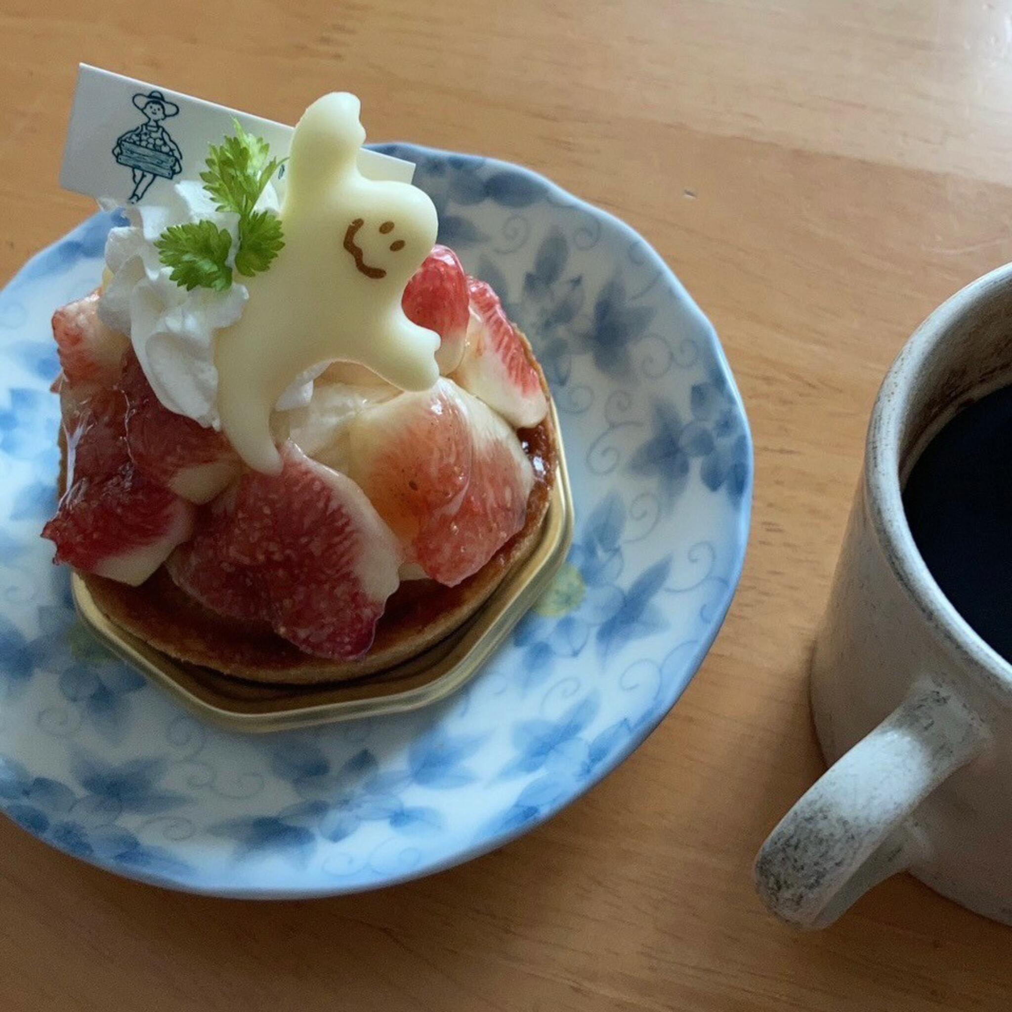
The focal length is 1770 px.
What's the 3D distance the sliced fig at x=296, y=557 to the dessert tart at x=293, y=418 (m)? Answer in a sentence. Going straight from the sliced fig at x=296, y=557 to the dessert tart at x=293, y=418 covers 0.020 meters.
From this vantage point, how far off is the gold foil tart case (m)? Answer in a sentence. Along the camera's viewing axis, the gold foil tart case is 0.273 meters out.
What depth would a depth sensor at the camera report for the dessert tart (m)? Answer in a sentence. Looking through the camera, the dessert tart is about 0.258 meters away.
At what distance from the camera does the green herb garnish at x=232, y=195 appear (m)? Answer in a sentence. The depth of the green herb garnish at x=232, y=195 is 0.239 meters.
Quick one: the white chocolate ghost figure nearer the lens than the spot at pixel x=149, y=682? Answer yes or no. yes
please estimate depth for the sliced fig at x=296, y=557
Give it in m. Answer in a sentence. The estimated depth of the sliced fig at x=296, y=557 from the camera is 0.259 meters.
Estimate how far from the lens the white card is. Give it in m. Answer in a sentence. Relative to the camera, the white card sits at a depth of 0.256 meters.
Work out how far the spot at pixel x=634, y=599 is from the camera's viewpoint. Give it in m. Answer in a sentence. In this image, the depth of the spot at pixel x=634, y=599 is roughly 0.276 meters.
